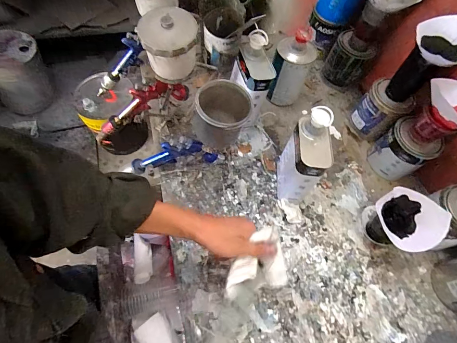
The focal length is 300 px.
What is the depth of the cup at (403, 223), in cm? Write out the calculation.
Endpoints: (374, 206), (446, 237)
Actual size ≈ 16.3 cm
Size in the image = √((446 - 374)² + (237 - 206)²) = 78 px
Distance = focal length × actual size / size in the image = 300 × 16.3 / 78 = 62.7 cm
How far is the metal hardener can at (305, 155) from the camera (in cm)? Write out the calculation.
Endpoints: (329, 108), (280, 200)
Actual size ≈ 21.7 cm
Size in the image = √((329 - 280)² + (200 - 108)²) = 104 px
Distance = focal length × actual size / size in the image = 300 × 21.7 / 104 = 62.6 cm
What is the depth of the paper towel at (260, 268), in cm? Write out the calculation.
Endpoints: (224, 291), (287, 276)
Actual size ≈ 9.8 cm
Size in the image = √((287 - 224)² + (291 - 276)²) = 65 px
Distance = focal length × actual size / size in the image = 300 × 9.8 / 65 = 45.2 cm
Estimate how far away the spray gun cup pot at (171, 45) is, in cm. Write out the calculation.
Endpoints: (167, 6), (167, 82)
Actual size ≈ 13.9 cm
Size in the image = 82 - 6 = 76 px
Distance = focal length × actual size / size in the image = 300 × 13.9 / 76 = 54.9 cm
